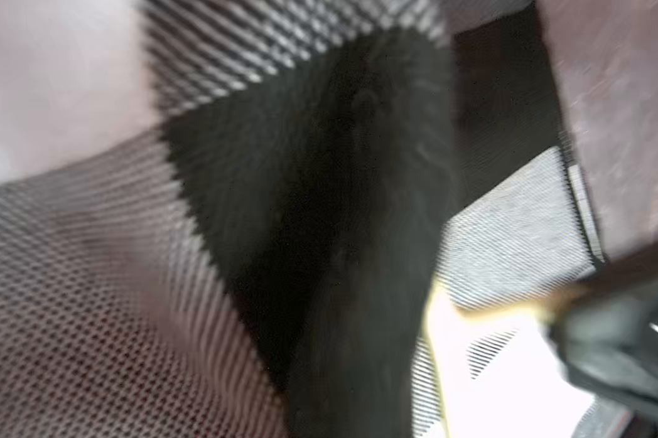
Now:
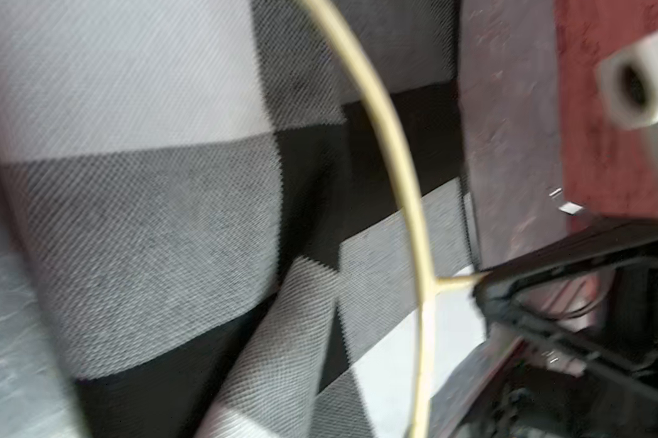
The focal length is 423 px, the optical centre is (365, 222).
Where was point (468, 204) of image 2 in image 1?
[576, 179]
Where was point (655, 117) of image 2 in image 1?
moved
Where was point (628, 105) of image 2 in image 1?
moved
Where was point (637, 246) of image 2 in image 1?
moved
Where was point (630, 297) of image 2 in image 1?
moved
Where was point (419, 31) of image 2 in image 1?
out of view
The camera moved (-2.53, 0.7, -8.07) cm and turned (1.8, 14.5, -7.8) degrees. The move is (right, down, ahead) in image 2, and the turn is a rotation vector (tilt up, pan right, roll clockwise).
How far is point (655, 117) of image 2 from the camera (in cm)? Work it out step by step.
In image 1: it moved, so can't triangulate
Depth ≈ 17.2 cm
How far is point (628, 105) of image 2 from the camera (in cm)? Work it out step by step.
In image 1: it moved, so can't triangulate
Depth ≈ 18.6 cm
